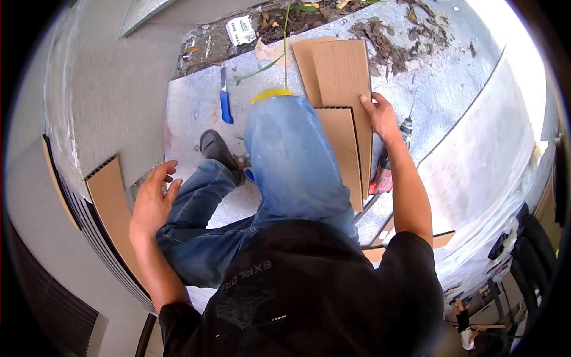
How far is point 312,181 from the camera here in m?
0.372

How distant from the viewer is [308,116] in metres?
0.383

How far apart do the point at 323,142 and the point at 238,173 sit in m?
0.447

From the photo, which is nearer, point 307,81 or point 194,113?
point 307,81

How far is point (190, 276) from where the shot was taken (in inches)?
13.80

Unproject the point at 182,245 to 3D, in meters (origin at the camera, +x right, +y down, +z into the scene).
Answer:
(-0.247, 0.154, 0.363)

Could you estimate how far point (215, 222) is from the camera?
0.936 m

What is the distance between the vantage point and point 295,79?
1.834 feet

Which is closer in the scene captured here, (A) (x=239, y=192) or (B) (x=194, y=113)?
(B) (x=194, y=113)

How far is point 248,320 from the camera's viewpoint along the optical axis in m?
0.181

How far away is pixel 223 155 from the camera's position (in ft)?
2.230

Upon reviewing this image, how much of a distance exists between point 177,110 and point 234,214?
0.571 meters

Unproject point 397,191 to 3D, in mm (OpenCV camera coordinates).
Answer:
(252, 26, 371)

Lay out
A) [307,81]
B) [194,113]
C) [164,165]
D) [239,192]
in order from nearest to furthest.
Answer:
[164,165] → [307,81] → [194,113] → [239,192]

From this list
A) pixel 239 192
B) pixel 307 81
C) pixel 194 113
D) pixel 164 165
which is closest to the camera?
pixel 164 165

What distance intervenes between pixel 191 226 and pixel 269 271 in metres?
0.305

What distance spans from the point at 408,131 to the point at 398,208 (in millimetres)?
340

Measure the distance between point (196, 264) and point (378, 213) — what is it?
0.845 meters

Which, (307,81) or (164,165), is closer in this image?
(164,165)

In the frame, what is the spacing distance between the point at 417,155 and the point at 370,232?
1.624 feet

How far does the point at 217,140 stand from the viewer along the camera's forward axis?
655mm

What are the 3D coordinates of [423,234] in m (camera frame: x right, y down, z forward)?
(0.293, 0.117, 0.304)

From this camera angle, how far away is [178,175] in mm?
787
